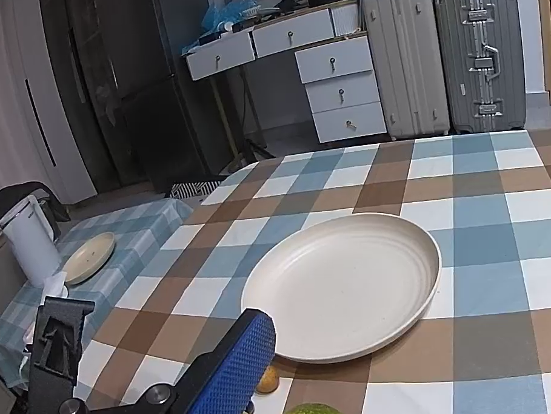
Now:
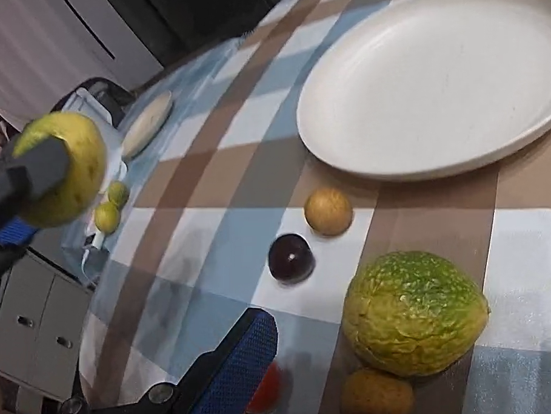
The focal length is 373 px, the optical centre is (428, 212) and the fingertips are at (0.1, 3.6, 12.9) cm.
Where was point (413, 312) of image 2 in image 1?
out of view
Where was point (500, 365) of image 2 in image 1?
out of view
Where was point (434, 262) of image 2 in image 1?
[328, 409]
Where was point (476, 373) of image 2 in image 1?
out of view
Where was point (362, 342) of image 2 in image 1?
out of view
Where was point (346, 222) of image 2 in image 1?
[275, 385]
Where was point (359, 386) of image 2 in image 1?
out of view
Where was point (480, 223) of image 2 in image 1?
[358, 390]
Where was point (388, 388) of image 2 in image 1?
out of view
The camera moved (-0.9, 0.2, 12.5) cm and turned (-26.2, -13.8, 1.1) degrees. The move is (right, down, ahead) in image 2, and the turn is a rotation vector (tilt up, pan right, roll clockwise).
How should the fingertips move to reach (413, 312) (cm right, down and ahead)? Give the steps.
Same point in image 1: out of view, so can't triangulate
Depth ≈ 12.8 cm
Right of the camera = (x − centre x) × depth / focal length = (413 − 428) × 12.8 / 373 = -0.5 cm
Down from the camera = (y − centre y) × depth / focal length = (312 − 212) × 12.8 / 373 = 3.4 cm
From the fingertips = (right, down, depth) − fingertips = (-0.5, 3.4, 12.8) − (0.1, 3.6, 12.9) = (-0.6, -0.2, -0.1) cm
Between the fingers? yes
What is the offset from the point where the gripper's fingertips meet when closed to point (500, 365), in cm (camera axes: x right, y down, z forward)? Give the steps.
Same point in image 1: out of view, so can't triangulate
Depth ≈ 14.4 cm
Right of the camera ≈ 3.0 cm
Down from the camera ≈ 6.4 cm
From the fingertips = (right, down, depth) − fingertips = (3.0, 6.4, 14.4) − (0.1, 3.6, 12.9) = (2.9, 2.8, 1.5) cm
Between the fingers? no
